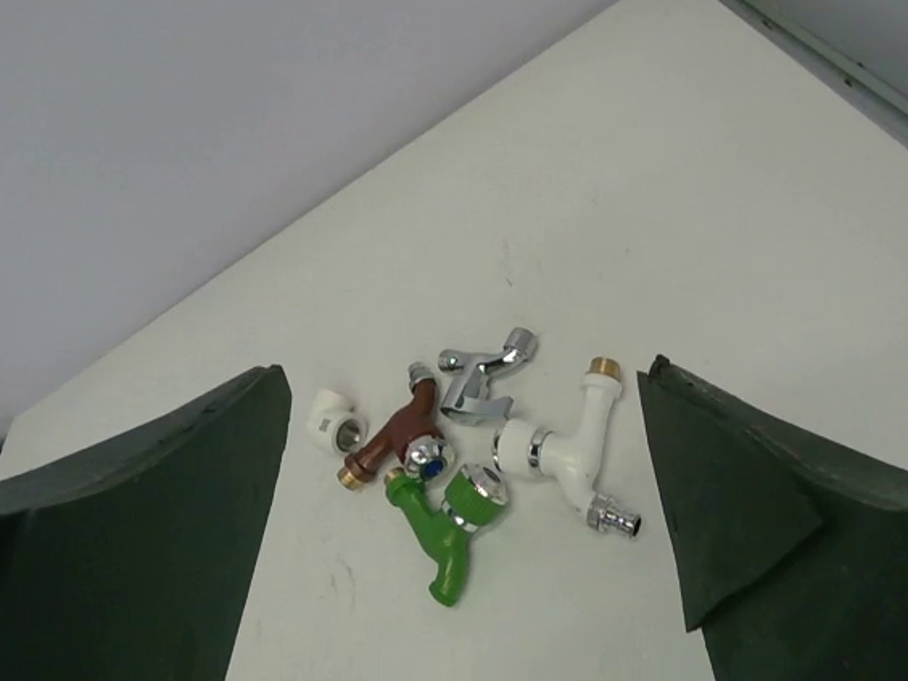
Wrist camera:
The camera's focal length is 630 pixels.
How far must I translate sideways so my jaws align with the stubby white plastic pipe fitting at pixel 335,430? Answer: Left: 107 mm.
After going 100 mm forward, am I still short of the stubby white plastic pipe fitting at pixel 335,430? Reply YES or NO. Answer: YES.
